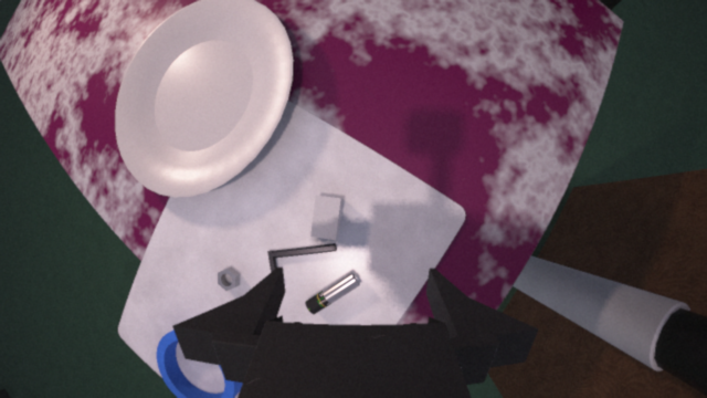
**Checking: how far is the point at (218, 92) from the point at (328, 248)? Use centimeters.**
19.0cm

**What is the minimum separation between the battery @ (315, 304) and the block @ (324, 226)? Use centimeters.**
3.0cm

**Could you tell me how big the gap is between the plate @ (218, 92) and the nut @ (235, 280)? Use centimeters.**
7.3cm

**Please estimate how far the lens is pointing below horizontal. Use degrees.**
84°

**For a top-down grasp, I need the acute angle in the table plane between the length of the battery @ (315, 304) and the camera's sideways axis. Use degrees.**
35°

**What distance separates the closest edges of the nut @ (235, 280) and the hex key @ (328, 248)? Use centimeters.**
3.3cm

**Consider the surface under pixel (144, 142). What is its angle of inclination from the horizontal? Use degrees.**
26°

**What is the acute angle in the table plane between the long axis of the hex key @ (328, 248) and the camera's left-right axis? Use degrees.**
8°

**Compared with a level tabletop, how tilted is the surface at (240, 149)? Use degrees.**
28°

